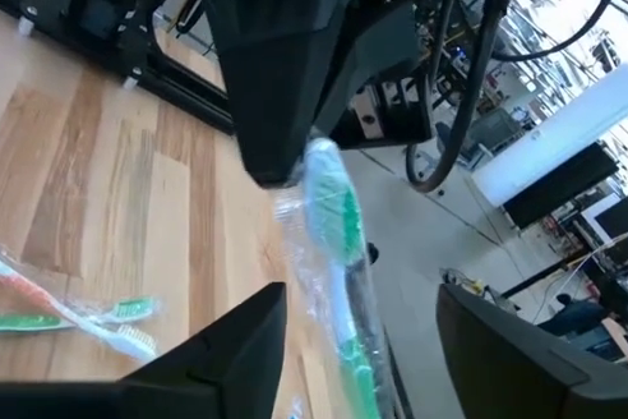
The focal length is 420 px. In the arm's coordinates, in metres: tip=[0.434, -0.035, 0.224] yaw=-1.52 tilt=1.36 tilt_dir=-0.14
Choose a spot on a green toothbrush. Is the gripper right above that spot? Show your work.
Green toothbrush: at (332, 207)
Spot straight below the gripper: (358, 302)
Gap right in the picture ≈ -0.023 m
Gap up in the picture ≈ 0.007 m
Picture right, in the arm's axes = (cos(yaw), sin(yaw)) = (cos(-1.52), sin(-1.52)) = (0.051, -0.999)
Picture up, in the arm's axes = (-sin(yaw), cos(yaw)) = (0.999, 0.051)
Move = gap right × picture right + gap up × picture up = -0.023 × (0.051, -0.999) + 0.007 × (0.999, 0.051) = (0.006, 0.023) m
Target = tip + move = (0.434, -0.035) + (0.006, 0.023) = (0.440, -0.012) m
Length of the move = √(0.006² + 0.023²) = 0.024 m
Lined up (within 0.02 m)? 0.024 ≥ 0.02, so no
